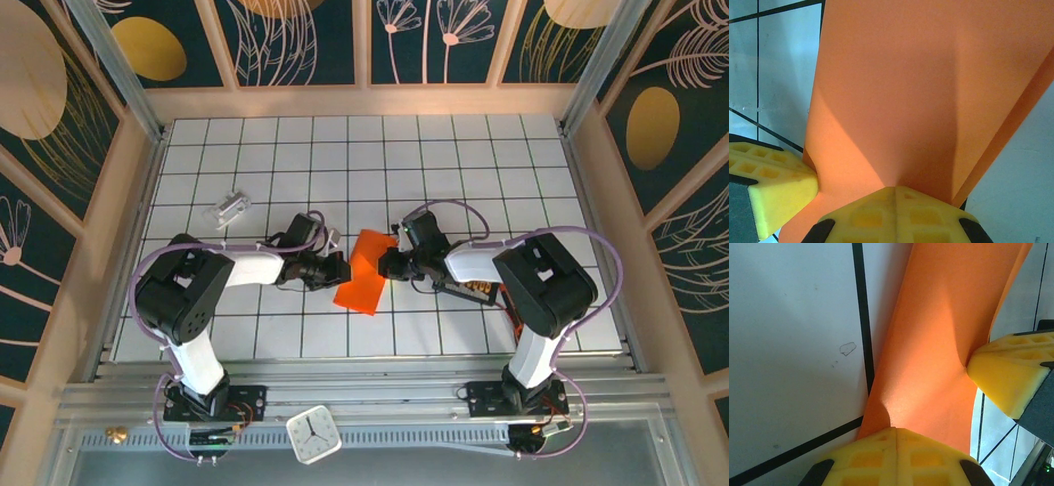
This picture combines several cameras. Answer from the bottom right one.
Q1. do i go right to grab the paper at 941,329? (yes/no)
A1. Yes

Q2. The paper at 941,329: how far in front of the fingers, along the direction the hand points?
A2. 25 mm

